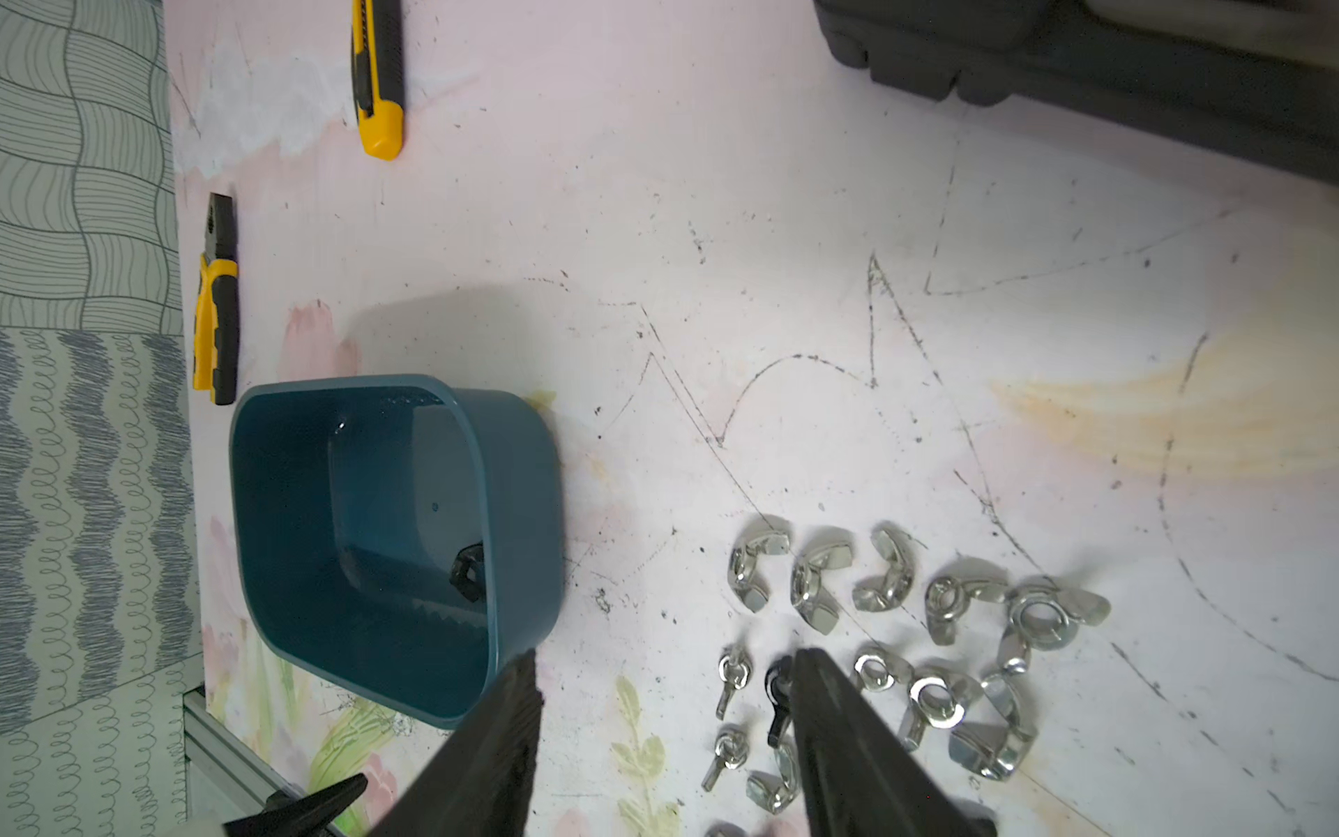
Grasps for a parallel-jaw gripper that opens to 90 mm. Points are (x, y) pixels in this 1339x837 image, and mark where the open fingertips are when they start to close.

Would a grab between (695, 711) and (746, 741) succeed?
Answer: No

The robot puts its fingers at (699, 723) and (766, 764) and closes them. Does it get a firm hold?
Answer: No

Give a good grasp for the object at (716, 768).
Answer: [[695, 744], [759, 787]]

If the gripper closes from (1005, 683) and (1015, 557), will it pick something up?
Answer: Yes

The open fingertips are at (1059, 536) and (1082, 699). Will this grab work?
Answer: Yes

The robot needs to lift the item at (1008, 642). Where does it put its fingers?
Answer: [[1004, 555], [1009, 683]]

